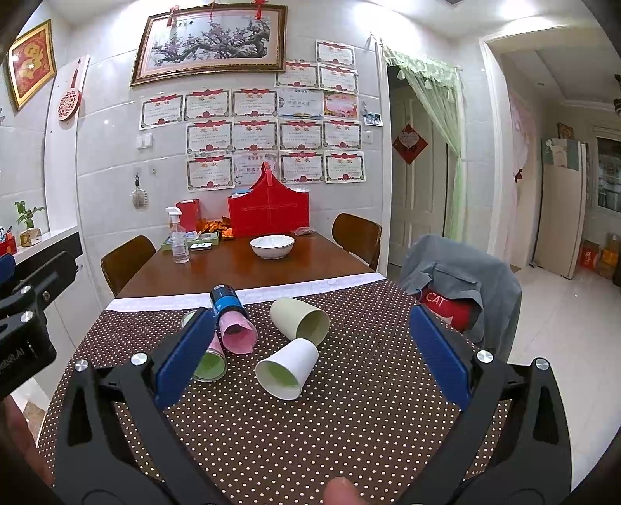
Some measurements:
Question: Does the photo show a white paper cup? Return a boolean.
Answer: true

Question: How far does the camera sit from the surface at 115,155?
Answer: about 100.1 cm

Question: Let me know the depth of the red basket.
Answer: about 118.0 cm

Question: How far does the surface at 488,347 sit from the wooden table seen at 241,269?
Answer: about 82.3 cm

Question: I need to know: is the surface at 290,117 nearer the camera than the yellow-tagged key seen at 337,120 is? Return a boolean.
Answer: not in frame

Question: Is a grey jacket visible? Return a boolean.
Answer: true

